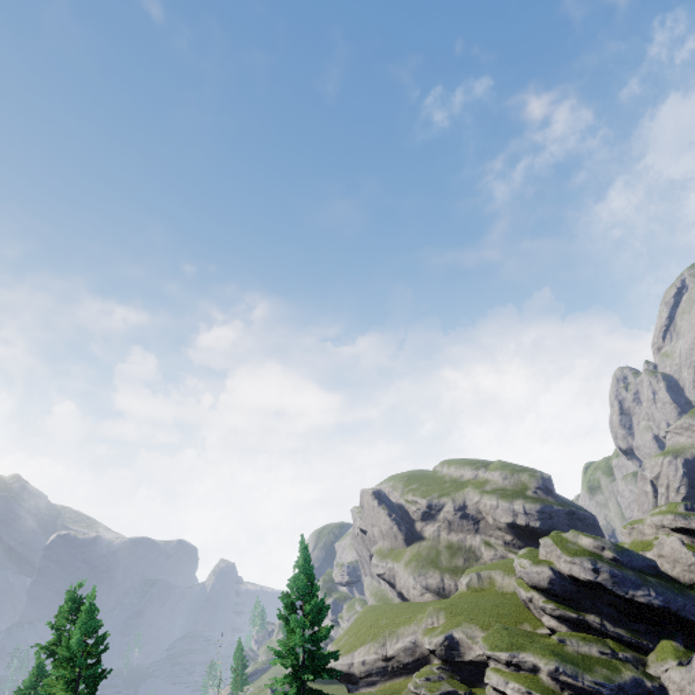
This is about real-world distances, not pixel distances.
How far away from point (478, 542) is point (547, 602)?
26.6 m

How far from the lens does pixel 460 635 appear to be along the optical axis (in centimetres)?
4768

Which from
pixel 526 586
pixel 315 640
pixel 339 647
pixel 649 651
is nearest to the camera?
pixel 315 640

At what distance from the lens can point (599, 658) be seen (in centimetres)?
3888

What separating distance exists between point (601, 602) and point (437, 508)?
36160 mm

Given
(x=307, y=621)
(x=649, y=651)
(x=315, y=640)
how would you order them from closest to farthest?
1. (x=315, y=640)
2. (x=307, y=621)
3. (x=649, y=651)

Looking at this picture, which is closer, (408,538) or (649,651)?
(649,651)

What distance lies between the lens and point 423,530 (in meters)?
76.8

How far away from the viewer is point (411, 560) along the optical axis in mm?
71878

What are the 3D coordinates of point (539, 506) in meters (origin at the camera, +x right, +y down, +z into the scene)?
(30.33, 26.13, 67.25)

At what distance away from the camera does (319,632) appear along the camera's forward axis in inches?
1108

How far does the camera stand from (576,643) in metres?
40.4

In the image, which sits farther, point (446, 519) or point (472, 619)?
point (446, 519)

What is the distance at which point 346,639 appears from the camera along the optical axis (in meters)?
57.9

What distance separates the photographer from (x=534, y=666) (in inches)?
1526

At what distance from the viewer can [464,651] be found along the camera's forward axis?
46.7 metres

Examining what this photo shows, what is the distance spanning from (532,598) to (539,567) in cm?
389

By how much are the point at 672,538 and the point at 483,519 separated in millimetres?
29912

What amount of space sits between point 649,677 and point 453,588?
101 feet

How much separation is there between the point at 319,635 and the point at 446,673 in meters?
29.3

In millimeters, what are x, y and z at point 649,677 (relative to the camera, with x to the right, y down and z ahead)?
(27190, 30275, 37077)

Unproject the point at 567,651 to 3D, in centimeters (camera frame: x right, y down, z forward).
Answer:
(2101, 2966, 3954)

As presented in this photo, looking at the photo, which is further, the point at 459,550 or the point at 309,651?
the point at 459,550
